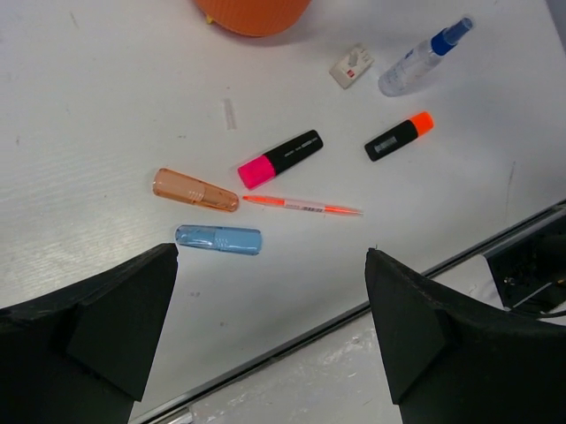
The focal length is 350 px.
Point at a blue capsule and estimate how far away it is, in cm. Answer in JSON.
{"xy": [217, 239], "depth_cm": 34.3}
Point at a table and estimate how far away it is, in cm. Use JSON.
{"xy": [106, 106], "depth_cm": 33.6}
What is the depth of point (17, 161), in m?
0.306
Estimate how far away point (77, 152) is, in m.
0.322
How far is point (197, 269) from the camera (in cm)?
34.5
